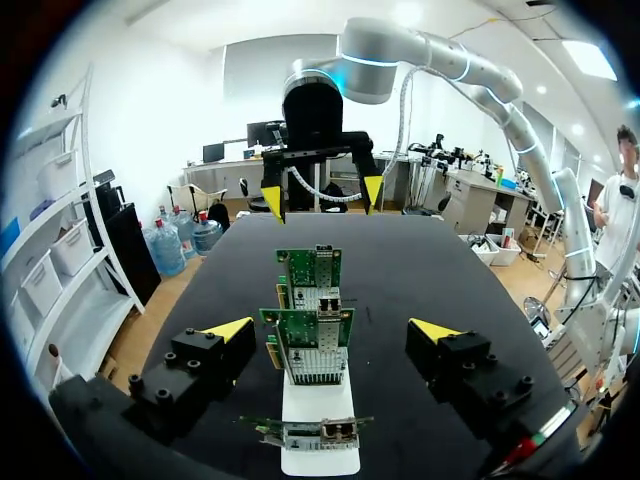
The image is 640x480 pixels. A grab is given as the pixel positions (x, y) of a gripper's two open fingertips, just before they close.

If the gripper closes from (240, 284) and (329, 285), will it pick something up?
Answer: No

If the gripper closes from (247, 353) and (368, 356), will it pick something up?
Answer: No

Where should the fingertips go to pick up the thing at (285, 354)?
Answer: [[250, 332], [365, 324]]

